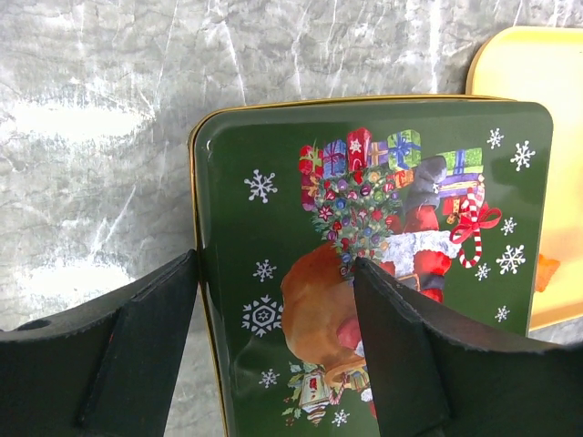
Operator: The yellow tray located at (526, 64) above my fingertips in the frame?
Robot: yes
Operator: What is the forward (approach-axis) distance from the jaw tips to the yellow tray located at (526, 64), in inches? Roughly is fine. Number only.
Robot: 6
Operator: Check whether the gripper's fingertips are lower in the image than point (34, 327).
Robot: no
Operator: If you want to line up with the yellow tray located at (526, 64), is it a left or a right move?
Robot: right
